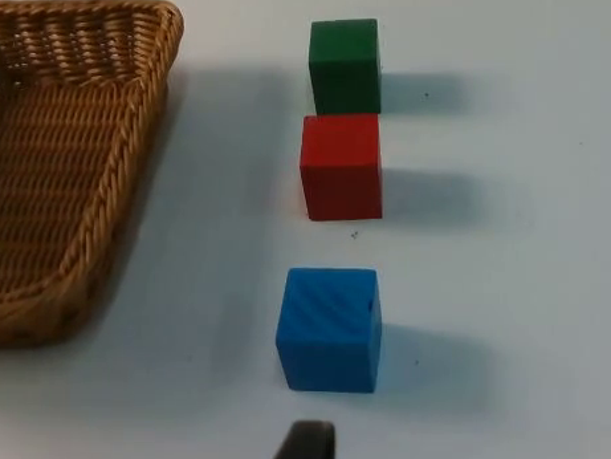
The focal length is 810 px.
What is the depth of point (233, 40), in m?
0.687
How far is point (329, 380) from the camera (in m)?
0.437
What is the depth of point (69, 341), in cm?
48.7
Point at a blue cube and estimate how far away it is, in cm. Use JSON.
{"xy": [330, 320], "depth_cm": 41.7}
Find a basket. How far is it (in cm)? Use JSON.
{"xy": [56, 84], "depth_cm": 64.4}
